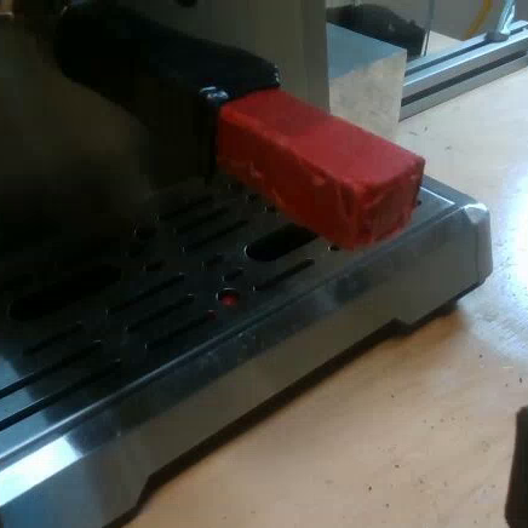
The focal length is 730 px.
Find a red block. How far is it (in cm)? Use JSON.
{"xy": [342, 181], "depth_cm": 14.6}
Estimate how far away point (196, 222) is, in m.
0.38
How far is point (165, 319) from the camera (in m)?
0.32
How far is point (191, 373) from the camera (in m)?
0.30
